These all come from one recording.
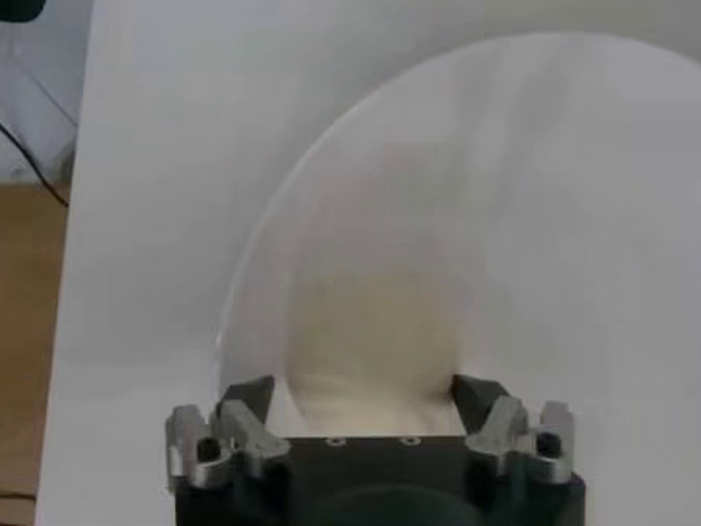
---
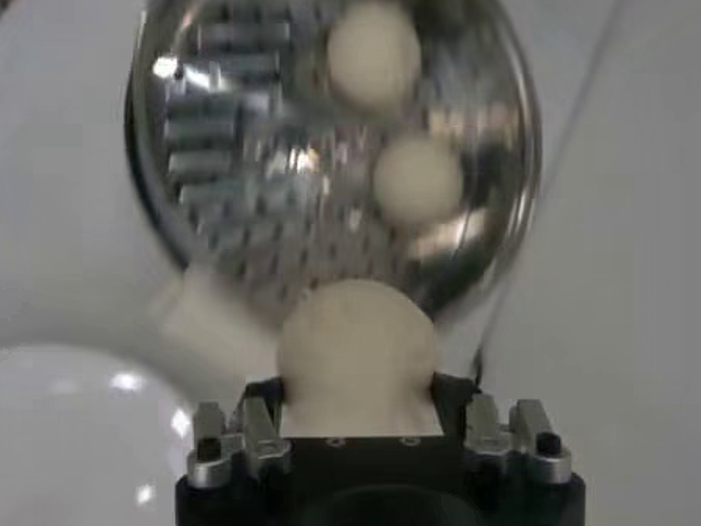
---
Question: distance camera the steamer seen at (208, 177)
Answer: Roughly 362 mm

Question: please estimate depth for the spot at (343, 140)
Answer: Roughly 407 mm

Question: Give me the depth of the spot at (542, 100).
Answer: Roughly 703 mm

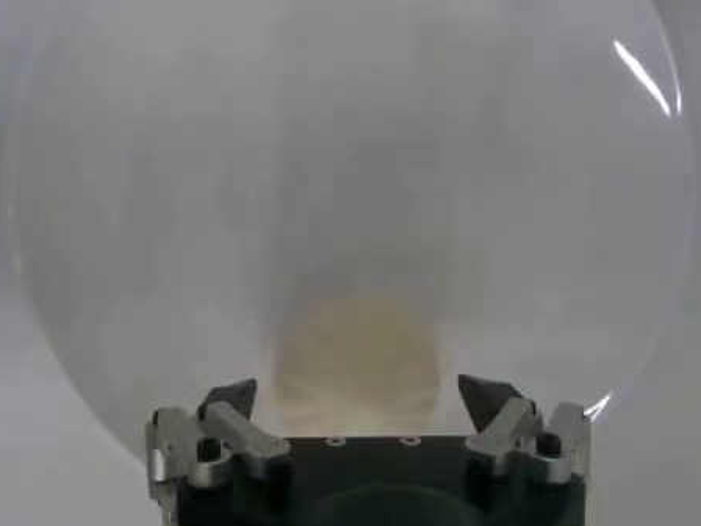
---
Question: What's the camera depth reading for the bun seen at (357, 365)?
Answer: Roughly 258 mm

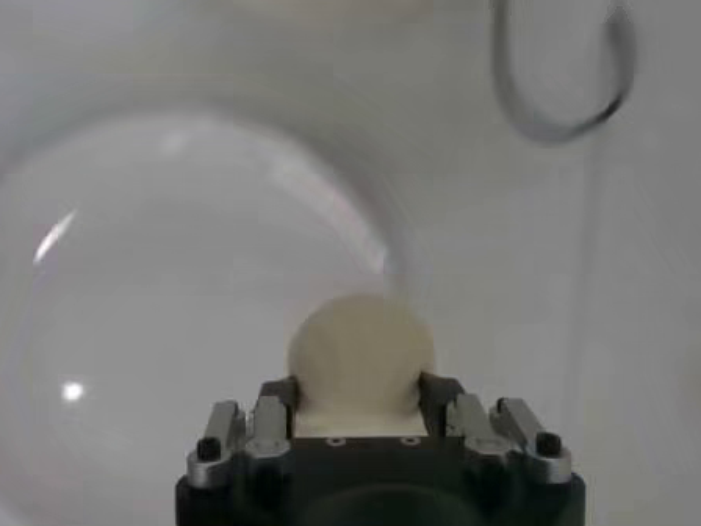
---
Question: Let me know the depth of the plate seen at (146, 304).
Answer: Roughly 364 mm

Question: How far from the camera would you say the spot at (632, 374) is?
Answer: Roughly 519 mm

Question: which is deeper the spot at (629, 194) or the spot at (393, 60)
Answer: The spot at (629, 194)

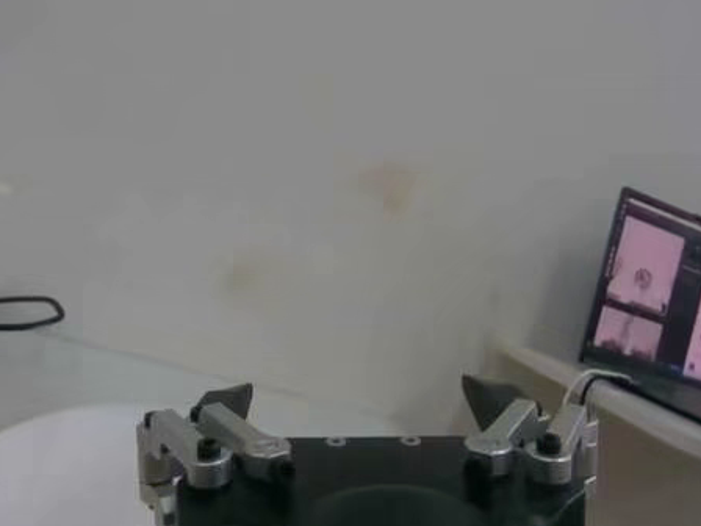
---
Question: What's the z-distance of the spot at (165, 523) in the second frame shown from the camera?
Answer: Roughly 467 mm

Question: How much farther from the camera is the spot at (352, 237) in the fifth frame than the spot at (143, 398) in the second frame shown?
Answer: 264 mm

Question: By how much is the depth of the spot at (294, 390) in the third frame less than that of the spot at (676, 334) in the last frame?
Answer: 501 mm

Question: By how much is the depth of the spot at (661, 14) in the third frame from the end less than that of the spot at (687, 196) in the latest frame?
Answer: 565 mm

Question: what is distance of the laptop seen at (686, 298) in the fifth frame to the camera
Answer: Roughly 756 mm

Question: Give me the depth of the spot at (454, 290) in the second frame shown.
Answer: Roughly 384 mm

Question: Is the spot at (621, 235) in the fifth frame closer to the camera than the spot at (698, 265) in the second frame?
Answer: No

